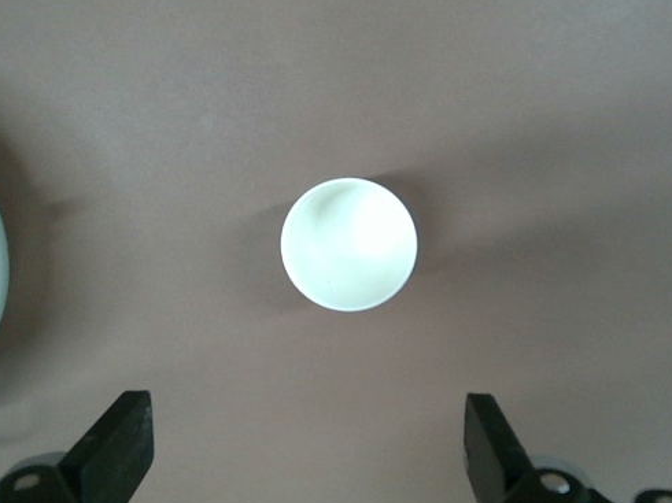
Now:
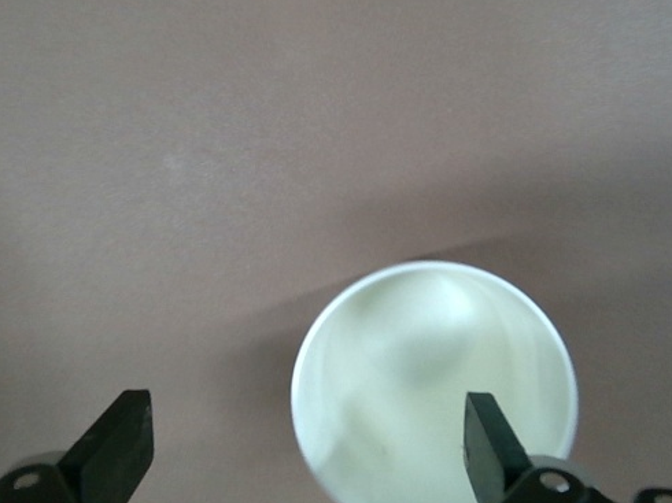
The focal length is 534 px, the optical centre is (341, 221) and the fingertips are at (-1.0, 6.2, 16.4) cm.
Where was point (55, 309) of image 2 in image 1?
[132, 209]
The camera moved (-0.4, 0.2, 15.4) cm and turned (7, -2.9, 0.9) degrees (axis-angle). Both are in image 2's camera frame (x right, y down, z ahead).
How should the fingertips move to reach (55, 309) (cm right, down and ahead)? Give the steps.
Same point in image 1: (132, 209)
Lens distortion: small
With the camera's turn undone = (132, 209) rotated by (-7, 2.9, -0.9) degrees = (162, 277)
Disparity in x = 162 - 55 = 107 px
Pixels from centre = 162 - 341 = -179 px
Depth = (focal length * move right - pixels from centre * move ahead) / disparity = (534 * (-0.4) - (-179) * 15.4) / 107 = (-213.6 - (-2756.6)) / 107 = 2543 / 107 = 23.8 cm
Right of the camera ≈ -12.9 cm
Down from the camera ≈ 4.0 cm
From the fingertips = (right, down, depth) - fingertips = (-12.9, 4.0, 23.8) - (-1.0, 6.2, 16.4) = (-11.9, -2.2, 7.4) cm
Between the fingers? no
